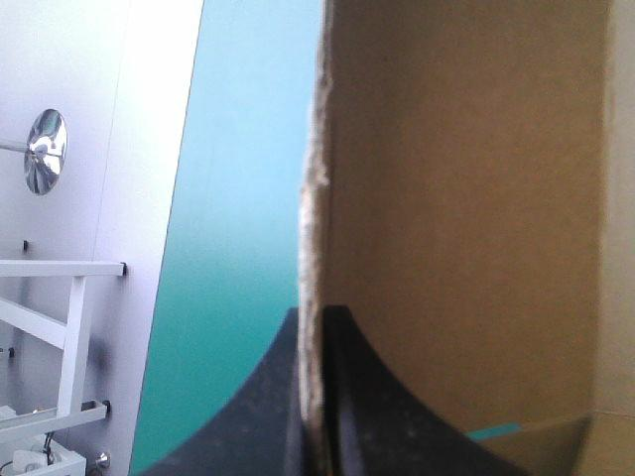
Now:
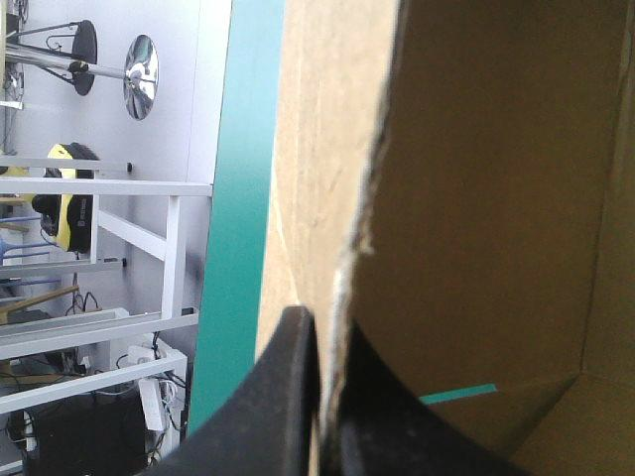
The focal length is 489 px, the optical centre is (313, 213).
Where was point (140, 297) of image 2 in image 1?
[29, 393]
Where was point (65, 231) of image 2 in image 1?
out of view
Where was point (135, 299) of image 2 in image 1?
[23, 396]
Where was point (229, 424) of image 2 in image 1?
on the gripper
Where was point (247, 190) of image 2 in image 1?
[204, 271]
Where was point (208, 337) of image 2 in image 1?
[152, 433]
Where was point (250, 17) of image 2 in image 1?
[210, 105]
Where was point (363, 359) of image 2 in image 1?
on the gripper
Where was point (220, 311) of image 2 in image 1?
[168, 402]
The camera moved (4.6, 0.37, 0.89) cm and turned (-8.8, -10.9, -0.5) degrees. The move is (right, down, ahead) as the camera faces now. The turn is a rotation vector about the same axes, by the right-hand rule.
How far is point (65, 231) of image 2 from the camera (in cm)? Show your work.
Same point in image 1: out of view, so can't triangulate
Depth ≈ 221.5 cm
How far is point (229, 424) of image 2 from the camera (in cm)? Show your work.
Same point in image 1: it moves with the camera, so can't triangulate
Depth ≈ 7.1 cm
